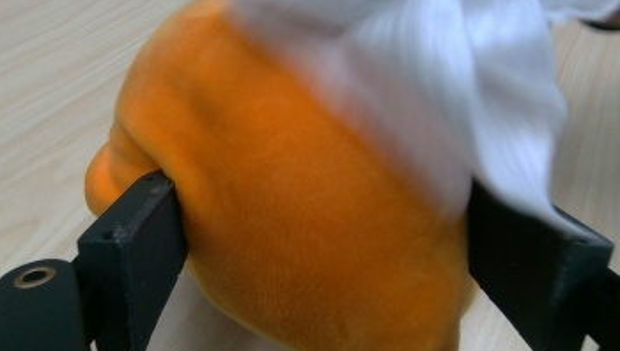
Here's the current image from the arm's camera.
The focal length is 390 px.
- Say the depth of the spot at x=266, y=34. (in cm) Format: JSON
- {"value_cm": 8.6}
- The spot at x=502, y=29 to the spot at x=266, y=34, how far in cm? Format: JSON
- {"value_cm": 5.0}
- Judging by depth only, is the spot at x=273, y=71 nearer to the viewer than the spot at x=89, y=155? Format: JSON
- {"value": true}
